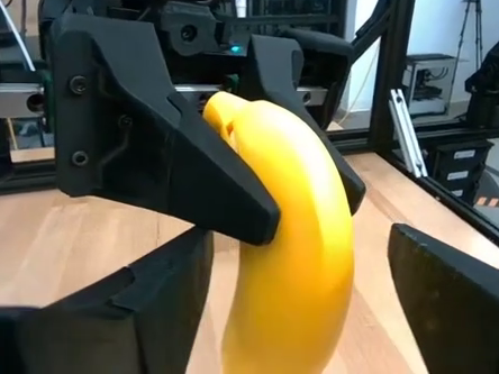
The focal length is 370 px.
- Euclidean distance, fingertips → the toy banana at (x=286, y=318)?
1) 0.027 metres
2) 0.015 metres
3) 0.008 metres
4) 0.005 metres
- 1
